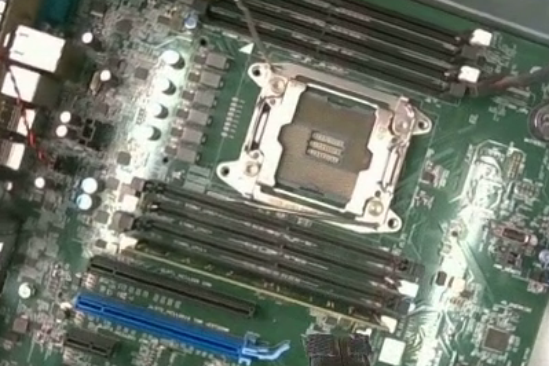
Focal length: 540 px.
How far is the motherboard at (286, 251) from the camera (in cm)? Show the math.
Actual size ≈ 29.6 cm
Opposite edges: (10, 177), (540, 320)
Size in the image = √((540 − 10)² + (320 − 177)²) = 549 px
Depth = focal length × actual size / size in the image = 540 × 29.6 / 549 = 29.1 cm
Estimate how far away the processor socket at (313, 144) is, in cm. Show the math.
Actual size ≈ 8.4 cm
Opposite edges: (249, 125), (400, 171)
Size in the image = √((400 − 249)² + (171 − 125)²) = 158 px
Depth = focal length × actual size / size in the image = 540 × 8.4 / 158 = 28.7 cm
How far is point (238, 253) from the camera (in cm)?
28.7
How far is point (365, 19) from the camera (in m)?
0.29
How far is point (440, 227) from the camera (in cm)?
29.5
